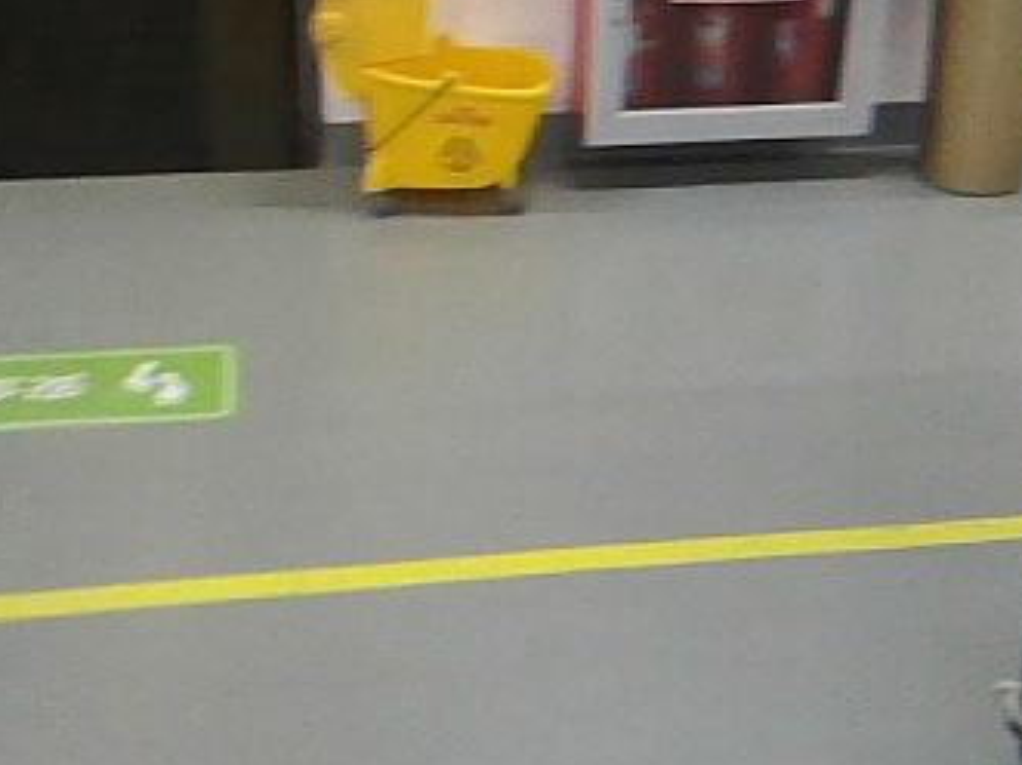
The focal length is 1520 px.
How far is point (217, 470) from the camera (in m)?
2.42
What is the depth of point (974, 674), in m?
2.05
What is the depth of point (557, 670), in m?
1.98
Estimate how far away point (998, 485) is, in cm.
235.6
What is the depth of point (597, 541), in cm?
227.9
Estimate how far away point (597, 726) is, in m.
1.93
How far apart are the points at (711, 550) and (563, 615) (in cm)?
28.6
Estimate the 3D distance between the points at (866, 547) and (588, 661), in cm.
50.9
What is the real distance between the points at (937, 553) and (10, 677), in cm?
136.2
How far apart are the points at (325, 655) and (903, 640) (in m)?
0.80
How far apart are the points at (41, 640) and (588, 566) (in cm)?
77.6
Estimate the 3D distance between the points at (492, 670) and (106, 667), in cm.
52.6
